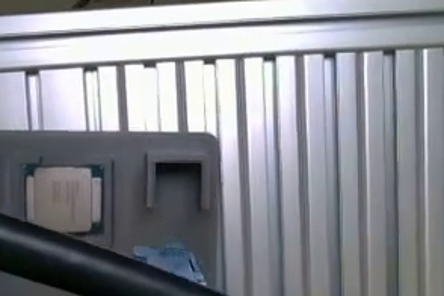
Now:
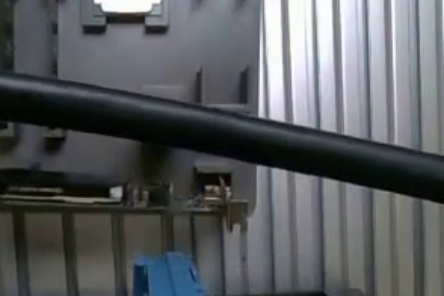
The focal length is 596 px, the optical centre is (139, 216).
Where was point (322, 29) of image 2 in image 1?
[287, 238]
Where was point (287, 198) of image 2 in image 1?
out of view
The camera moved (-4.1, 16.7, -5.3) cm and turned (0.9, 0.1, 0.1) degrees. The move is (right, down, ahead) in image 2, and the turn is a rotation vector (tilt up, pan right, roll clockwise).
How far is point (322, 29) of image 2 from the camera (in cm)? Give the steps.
Same point in image 1: (287, 238)
Lens distortion: small
With the camera's turn undone = (287, 238) rotated by (-0.9, -0.1, -0.1) degrees = (286, 247)
Shift in y = 247 - 29 = 218 px
Pixels from centre = 247 - 216 = 31 px
Depth = (focal length × move down - pixels from centre × move ahead) / shift = (596 × 16.7 - 31 × (-5.3)) / 218 = (9953.2 - (-164.3)) / 218 = 10117.5 / 218 = 46.4 cm
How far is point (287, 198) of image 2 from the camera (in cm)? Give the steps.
Same point in image 1: out of view, so can't triangulate
Estimated depth ≈ 47.2 cm
